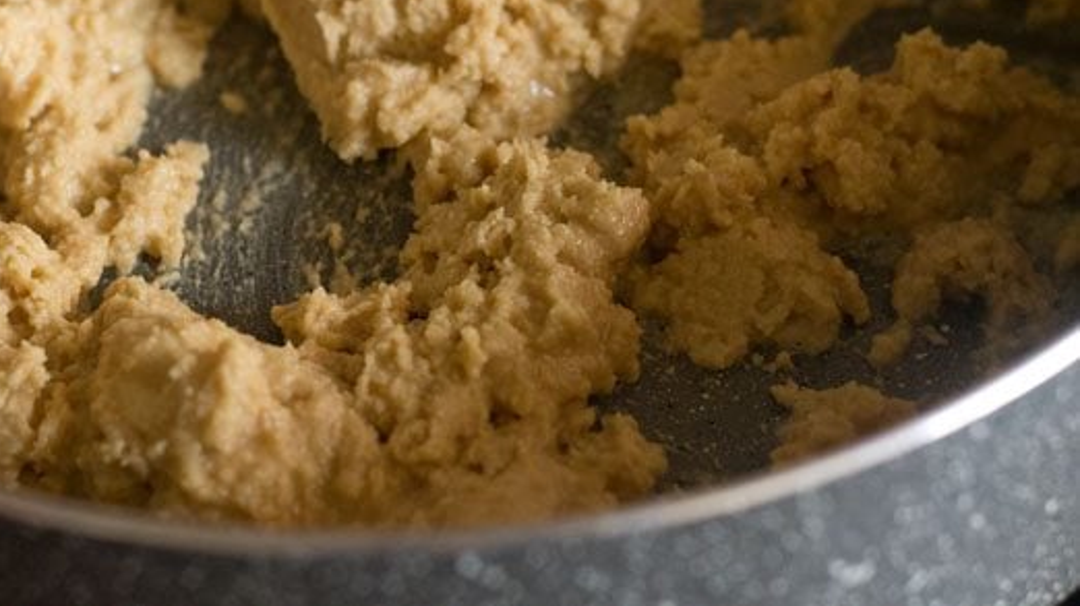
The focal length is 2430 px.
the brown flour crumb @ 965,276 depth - 16.2 inches
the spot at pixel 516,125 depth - 17.2 inches
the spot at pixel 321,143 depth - 17.4 inches
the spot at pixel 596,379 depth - 15.7 inches
